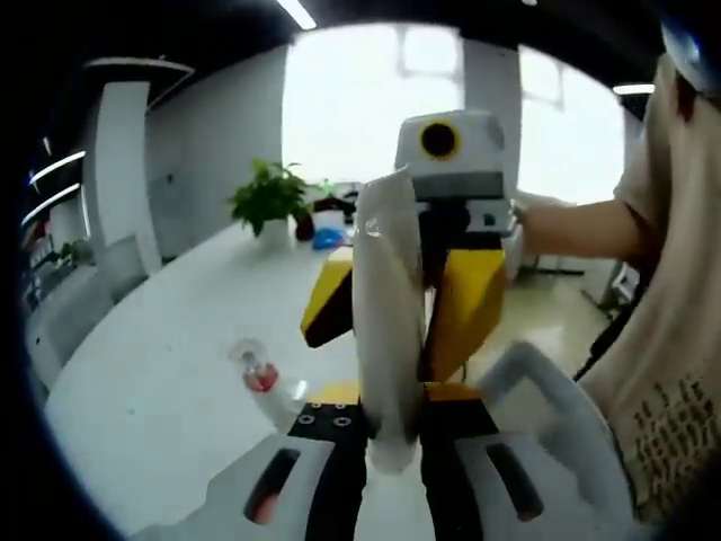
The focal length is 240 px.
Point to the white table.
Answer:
(158, 361)

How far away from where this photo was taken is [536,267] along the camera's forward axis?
232.8cm

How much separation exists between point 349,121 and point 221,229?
6.039 feet

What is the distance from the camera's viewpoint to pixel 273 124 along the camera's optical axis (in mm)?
1795

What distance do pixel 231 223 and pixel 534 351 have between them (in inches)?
111.75

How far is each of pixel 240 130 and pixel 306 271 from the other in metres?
2.164

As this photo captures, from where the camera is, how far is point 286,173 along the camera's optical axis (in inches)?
33.78

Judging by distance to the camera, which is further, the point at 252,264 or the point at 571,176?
the point at 571,176

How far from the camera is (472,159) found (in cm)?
13.2

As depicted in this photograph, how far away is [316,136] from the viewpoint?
1923 millimetres

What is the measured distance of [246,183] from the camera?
2051mm

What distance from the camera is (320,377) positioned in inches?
15.11

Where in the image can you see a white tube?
(388, 327)

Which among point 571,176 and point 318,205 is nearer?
point 318,205

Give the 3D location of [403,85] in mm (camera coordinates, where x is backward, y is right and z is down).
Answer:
(-1667, 184, -1756)

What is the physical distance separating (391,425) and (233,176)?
107.28 inches

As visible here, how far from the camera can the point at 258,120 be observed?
1748 millimetres

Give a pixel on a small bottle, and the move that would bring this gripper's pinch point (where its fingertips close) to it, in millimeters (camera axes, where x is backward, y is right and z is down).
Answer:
(259, 374), offset (-97, -133, 56)

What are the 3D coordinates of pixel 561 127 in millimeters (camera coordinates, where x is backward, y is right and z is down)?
(-1606, 1863, -1561)

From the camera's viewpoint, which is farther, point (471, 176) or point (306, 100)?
point (306, 100)
